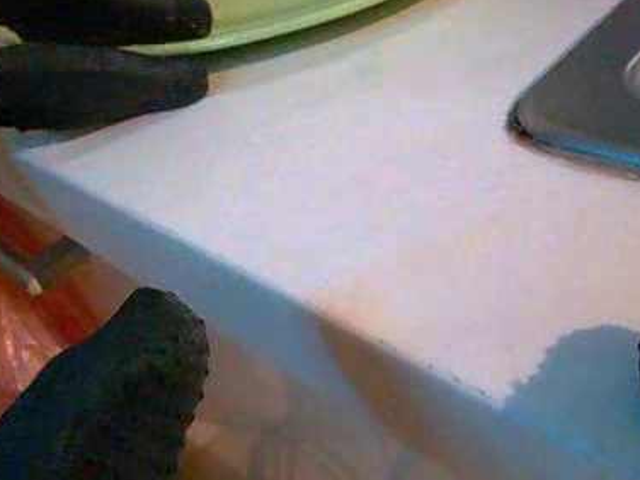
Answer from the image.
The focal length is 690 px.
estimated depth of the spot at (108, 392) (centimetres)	7.2
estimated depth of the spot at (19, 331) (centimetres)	38.2
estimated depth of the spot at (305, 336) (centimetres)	15.3
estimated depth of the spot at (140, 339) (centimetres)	8.5
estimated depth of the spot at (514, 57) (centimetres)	18.9
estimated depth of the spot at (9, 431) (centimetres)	6.8
